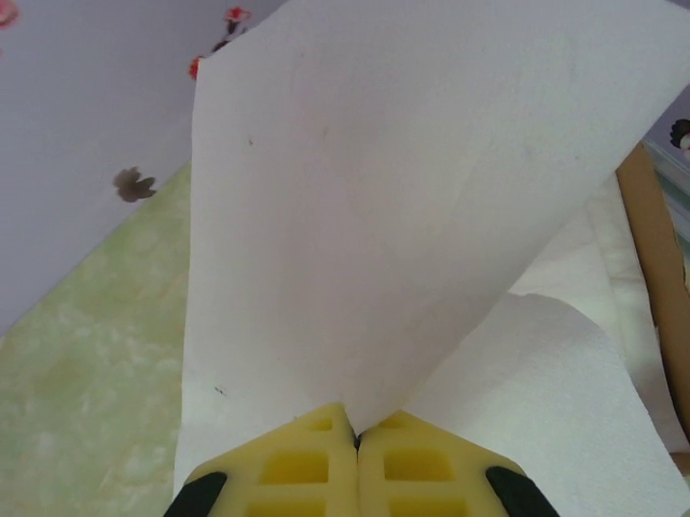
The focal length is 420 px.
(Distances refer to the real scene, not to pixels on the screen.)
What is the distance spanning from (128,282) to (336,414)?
340mm

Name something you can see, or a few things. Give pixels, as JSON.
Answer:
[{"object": "white napkin", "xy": [410, 215]}]

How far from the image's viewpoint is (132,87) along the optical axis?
0.953ft

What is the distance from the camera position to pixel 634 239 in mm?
246

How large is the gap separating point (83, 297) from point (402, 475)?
39.3 centimetres

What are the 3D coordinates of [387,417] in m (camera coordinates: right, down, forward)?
(0.008, 0.031, 0.081)

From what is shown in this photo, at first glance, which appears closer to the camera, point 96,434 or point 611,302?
point 611,302

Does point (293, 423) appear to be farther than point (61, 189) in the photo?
No

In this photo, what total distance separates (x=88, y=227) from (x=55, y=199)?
0.144 ft

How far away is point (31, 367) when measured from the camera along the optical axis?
37.7 centimetres

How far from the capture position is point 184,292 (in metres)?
0.346

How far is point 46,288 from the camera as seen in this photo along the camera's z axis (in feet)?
1.261

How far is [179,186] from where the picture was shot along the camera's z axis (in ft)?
1.212

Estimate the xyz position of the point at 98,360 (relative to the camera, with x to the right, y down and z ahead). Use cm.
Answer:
(-21.5, 8.7, 35.8)

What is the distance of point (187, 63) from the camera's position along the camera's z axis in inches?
11.88

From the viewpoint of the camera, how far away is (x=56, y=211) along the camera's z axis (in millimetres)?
329

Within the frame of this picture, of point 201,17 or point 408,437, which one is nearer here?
point 408,437

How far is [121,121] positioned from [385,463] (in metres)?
0.322
